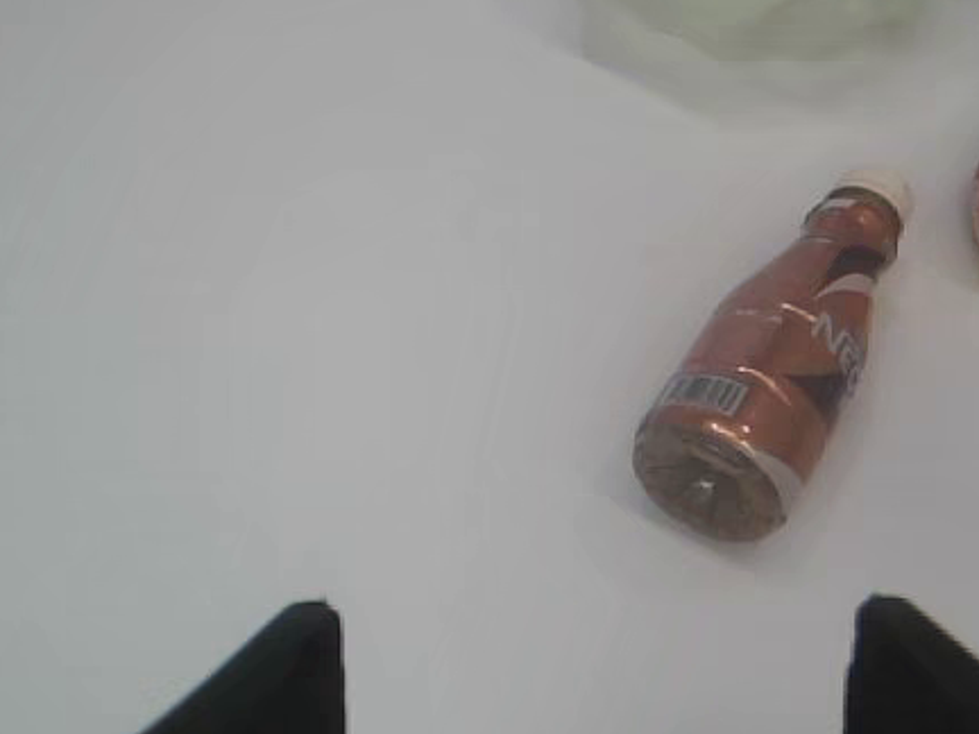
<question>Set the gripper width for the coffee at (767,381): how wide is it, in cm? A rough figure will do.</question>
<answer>5 cm</answer>
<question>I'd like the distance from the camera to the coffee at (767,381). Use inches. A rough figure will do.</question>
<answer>14 in</answer>
